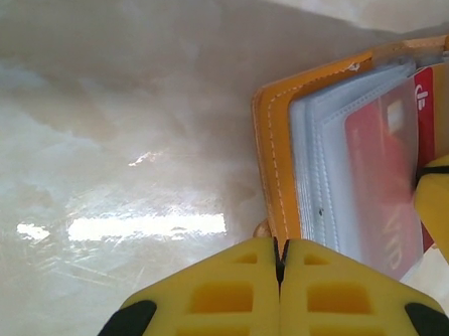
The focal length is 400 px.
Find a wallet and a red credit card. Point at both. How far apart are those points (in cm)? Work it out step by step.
Wallet: at (347, 127), depth ≈ 12.6 cm
Red credit card: at (381, 129), depth ≈ 13.7 cm
Offset across the image ≈ 1.3 cm
Depth offset = 13.7 - 12.6 = 1.1 cm
Straight-line distance = sqrt(offset across the image^2 + depth offset^2) = sqrt(1.3^2 + 1.1^2) = 1.7 cm
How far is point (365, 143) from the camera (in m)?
0.133
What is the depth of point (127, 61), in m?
0.123
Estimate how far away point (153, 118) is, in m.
0.131
